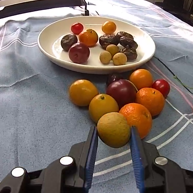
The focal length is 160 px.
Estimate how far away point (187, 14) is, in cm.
121.9
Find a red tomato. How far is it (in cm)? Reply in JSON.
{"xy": [123, 96], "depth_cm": 20.9}
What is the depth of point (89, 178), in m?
0.07
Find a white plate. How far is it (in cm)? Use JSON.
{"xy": [52, 48], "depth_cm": 31.5}
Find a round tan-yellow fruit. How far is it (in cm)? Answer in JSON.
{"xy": [114, 130], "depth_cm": 10.9}
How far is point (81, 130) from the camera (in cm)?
19.7
